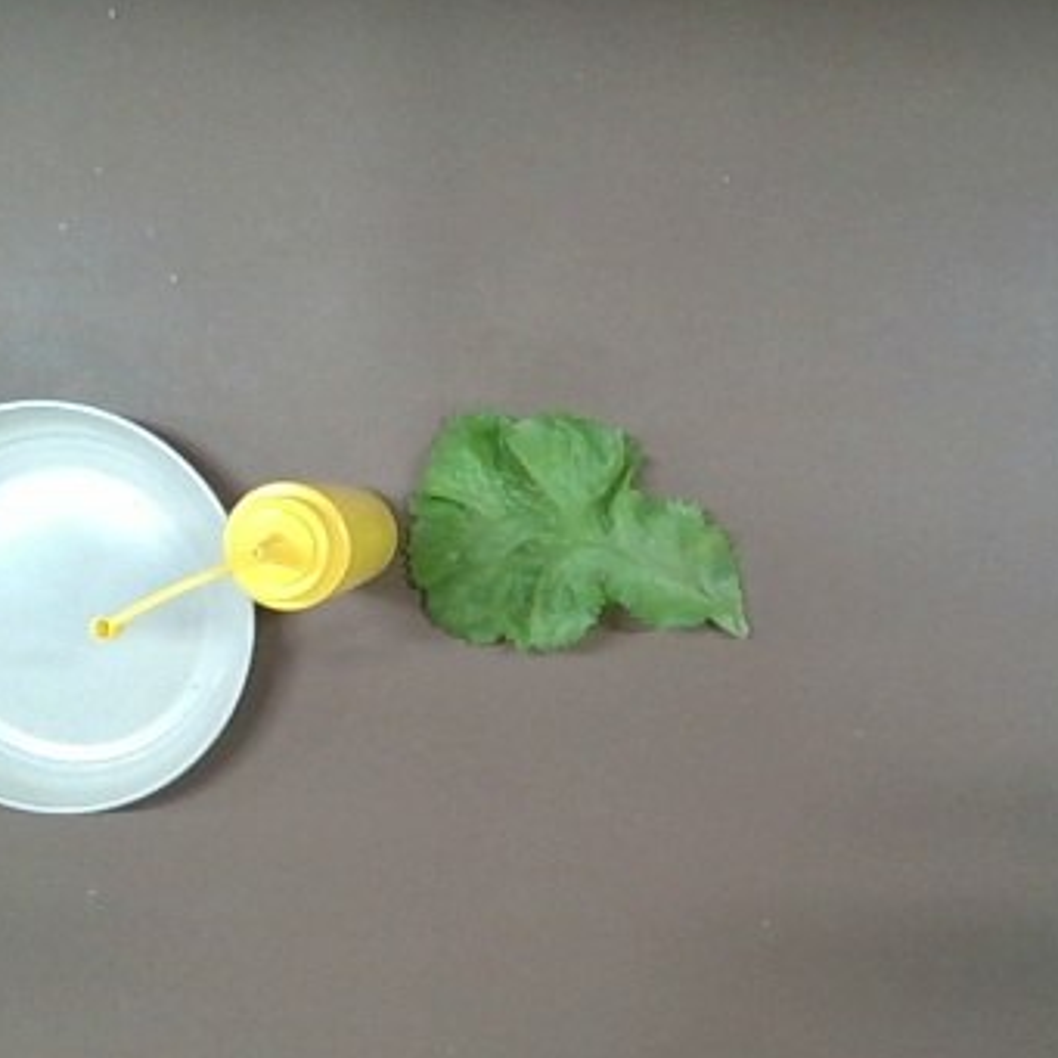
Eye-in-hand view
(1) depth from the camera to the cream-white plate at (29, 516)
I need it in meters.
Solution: In this image, the depth of the cream-white plate at (29, 516) is roughly 0.585 m.
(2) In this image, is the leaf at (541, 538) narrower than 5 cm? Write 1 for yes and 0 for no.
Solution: 0
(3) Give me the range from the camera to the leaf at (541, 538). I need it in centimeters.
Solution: In camera coordinates, the leaf at (541, 538) has a depth of 57.1 cm.
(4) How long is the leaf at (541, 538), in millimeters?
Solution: The length of the leaf at (541, 538) is about 146 mm.
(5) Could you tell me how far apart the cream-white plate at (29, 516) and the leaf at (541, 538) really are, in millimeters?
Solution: The distance separating the cream-white plate at (29, 516) and the leaf at (541, 538) is roughly 251 mm.
